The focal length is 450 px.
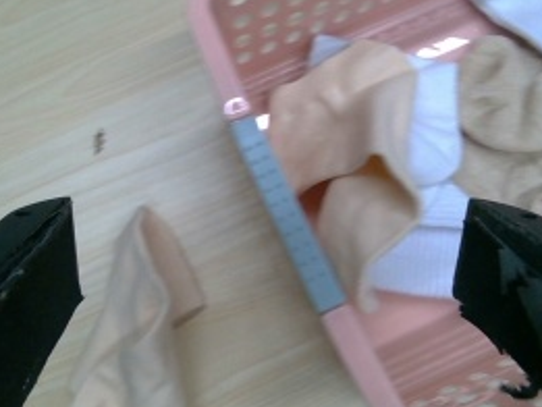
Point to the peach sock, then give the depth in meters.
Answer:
[136, 362], 0.229 meters

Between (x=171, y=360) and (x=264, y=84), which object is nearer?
(x=171, y=360)

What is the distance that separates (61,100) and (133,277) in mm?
122

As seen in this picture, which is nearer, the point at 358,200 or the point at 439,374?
the point at 358,200

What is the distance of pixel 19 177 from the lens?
253 millimetres

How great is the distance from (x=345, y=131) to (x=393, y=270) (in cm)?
7.5

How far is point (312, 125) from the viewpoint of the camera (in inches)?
9.49

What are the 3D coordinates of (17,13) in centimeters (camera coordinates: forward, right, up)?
(27.9, -16.7, 12.5)

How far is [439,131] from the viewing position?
0.242 metres

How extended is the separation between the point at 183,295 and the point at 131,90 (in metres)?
0.129

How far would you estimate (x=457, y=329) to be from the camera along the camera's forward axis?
24.0cm

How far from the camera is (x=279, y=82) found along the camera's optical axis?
0.873 feet

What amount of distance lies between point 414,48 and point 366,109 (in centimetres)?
9.1

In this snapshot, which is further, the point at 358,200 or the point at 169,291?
the point at 169,291

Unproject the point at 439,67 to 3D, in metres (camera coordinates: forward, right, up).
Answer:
(0.259, 0.093, 0.076)

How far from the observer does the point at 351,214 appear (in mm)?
194

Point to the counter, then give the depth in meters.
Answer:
[15, 82], 0.268 meters

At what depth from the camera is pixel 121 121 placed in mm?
263

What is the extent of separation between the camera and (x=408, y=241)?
24.0 centimetres
